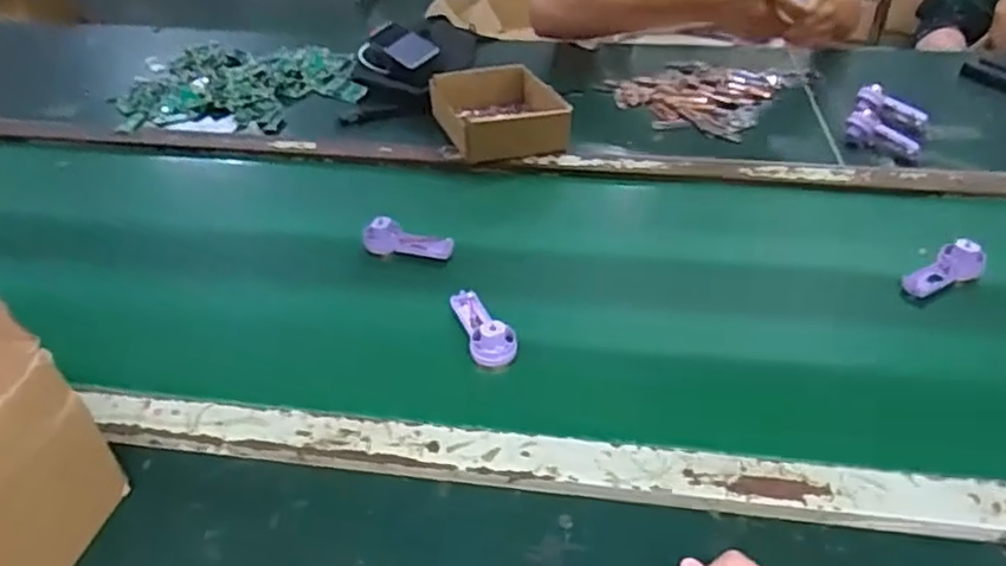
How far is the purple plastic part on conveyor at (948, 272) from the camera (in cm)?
71.2
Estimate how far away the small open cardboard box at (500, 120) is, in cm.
93.9
